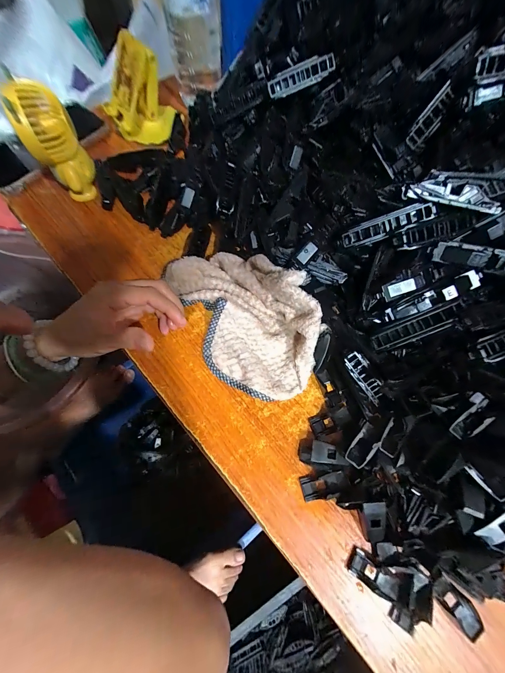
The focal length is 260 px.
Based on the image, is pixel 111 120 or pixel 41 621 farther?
pixel 111 120

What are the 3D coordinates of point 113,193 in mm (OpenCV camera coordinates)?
(-177, -182, 335)

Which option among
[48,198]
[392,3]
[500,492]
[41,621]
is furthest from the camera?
[48,198]

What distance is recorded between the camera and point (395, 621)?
20.2 centimetres

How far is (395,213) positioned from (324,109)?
0.141 m

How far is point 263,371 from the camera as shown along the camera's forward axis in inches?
10.08

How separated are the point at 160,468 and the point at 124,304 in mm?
602

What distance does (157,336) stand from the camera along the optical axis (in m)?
0.279

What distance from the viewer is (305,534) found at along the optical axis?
0.730ft

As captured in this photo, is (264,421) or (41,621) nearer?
(41,621)

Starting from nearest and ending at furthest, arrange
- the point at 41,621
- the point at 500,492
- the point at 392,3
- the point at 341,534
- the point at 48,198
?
the point at 41,621, the point at 500,492, the point at 341,534, the point at 392,3, the point at 48,198

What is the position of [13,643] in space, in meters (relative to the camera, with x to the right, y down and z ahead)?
(-0.072, 0.093, 0.080)

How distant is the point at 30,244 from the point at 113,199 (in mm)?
295

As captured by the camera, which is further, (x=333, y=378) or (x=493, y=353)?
(x=333, y=378)

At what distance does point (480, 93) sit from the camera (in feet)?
0.707

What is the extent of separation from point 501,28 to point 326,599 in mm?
489

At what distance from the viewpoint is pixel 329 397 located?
0.262m

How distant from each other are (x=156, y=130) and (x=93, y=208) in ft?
0.521

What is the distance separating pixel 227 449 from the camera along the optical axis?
24.4 centimetres

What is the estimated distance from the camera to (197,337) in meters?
0.280

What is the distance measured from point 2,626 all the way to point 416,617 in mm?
269

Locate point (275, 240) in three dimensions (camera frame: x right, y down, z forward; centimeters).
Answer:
(2.7, -11.2, 30.7)

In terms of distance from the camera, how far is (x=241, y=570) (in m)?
0.449
